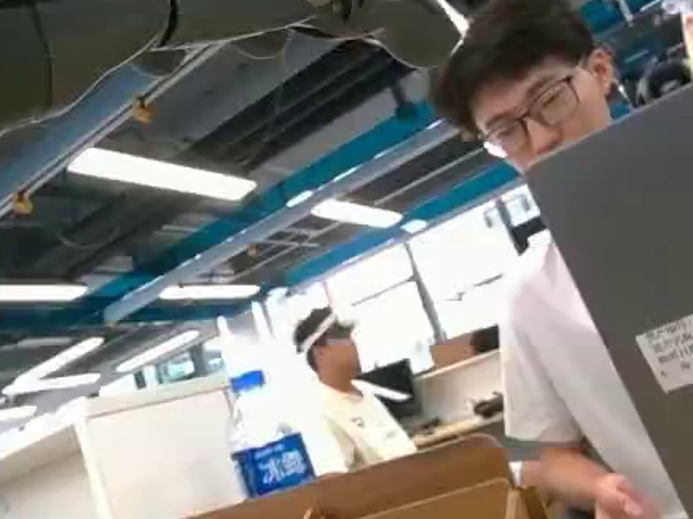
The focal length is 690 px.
What is the Euclidean distance between the spot at (196,422) and the spot at (583,164)? (in inches) Number only. 18.2
Can you estimate how far the spot at (684,263) is from the spot at (137,435)? (in inches) Number only. 18.8
For this photo, is the spot at (137,435) or the spot at (615,328) closer to the camera? spot at (615,328)
Is the spot at (158,475) nearer the camera than the spot at (677,198), or is it the reverse? spot at (677,198)
What's the range from the camera to the spot at (196,422)? (in inches) Number only. 25.9
How much distance separates the camera from the spot at (583,164)? (in inches) Number only. 13.0
